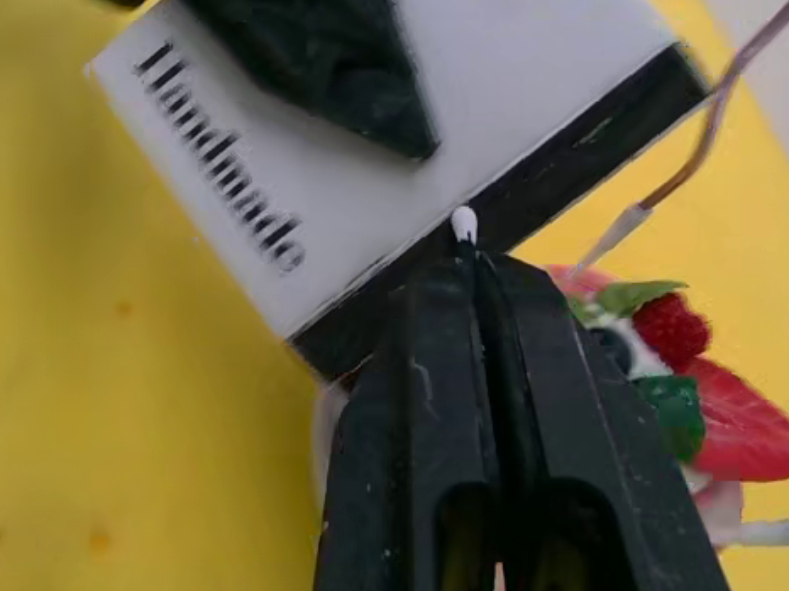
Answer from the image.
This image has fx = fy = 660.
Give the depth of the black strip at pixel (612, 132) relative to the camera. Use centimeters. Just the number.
10.6
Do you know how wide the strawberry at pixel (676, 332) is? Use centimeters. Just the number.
1.7
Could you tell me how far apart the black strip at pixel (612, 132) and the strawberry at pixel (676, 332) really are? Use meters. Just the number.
0.075
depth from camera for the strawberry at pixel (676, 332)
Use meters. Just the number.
0.159
